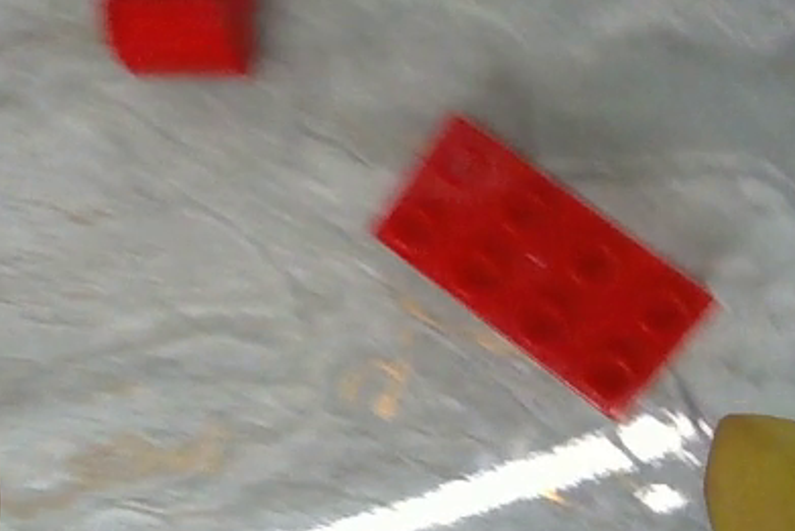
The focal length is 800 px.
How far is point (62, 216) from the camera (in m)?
0.22
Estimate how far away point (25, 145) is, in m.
0.22
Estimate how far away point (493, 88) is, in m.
0.18
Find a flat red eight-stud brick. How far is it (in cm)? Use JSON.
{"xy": [545, 259], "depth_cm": 15.8}
